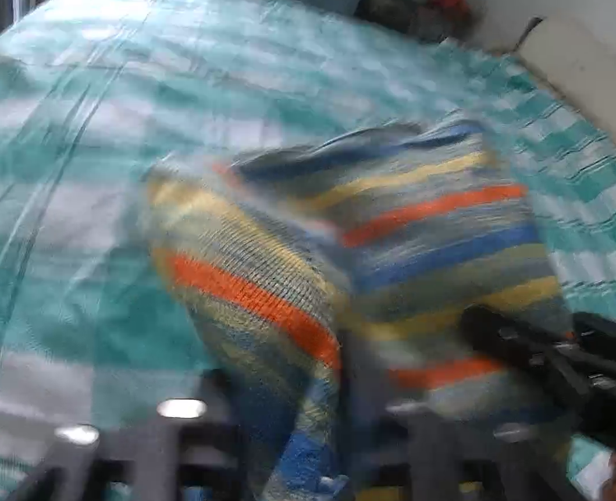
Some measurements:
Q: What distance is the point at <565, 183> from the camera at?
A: 784 mm
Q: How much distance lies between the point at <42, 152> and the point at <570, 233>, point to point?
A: 920 mm
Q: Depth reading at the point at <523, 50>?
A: 1253 mm
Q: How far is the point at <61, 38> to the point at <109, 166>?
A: 451 mm
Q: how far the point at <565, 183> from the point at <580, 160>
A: 142 mm
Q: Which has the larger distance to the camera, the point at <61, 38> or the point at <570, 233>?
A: The point at <570, 233>
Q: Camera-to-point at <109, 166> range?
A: 313 mm
